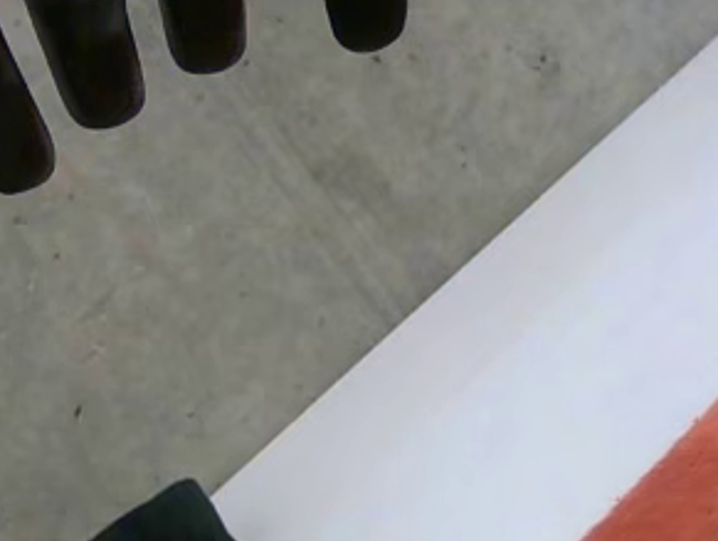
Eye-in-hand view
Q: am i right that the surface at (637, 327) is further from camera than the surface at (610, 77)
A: nope
